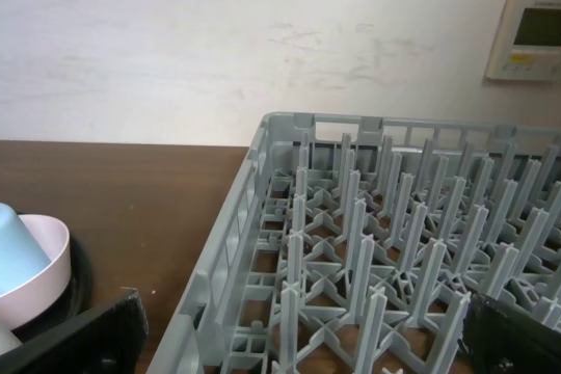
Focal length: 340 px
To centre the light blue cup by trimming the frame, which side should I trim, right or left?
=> right
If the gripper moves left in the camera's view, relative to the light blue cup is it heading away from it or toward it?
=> toward it
